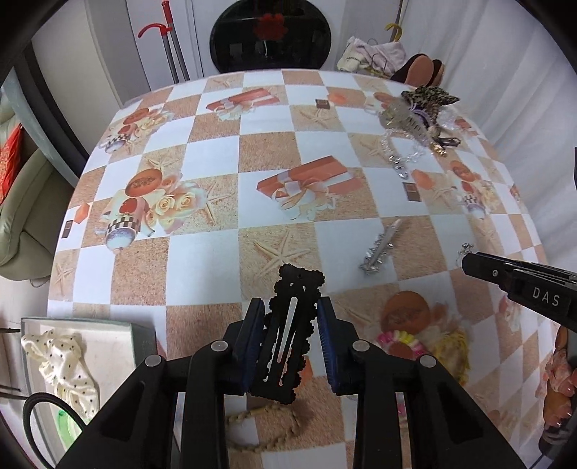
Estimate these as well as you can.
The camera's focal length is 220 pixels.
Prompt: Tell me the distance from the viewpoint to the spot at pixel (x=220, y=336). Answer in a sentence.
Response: From the lens, the spot at pixel (x=220, y=336) is about 153 mm away.

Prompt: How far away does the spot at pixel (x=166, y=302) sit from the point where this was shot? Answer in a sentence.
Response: From where the picture was taken, the spot at pixel (x=166, y=302) is about 160 mm away.

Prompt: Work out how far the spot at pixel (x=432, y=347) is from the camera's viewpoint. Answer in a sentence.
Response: The z-distance from the camera to the spot at pixel (x=432, y=347) is 154 mm.

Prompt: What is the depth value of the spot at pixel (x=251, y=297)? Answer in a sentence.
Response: The distance from the camera to the spot at pixel (x=251, y=297) comes out to 167 mm.

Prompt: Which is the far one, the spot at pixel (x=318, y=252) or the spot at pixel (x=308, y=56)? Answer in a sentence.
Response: Between the spot at pixel (x=318, y=252) and the spot at pixel (x=308, y=56), the one lying at greater depth is the spot at pixel (x=308, y=56).

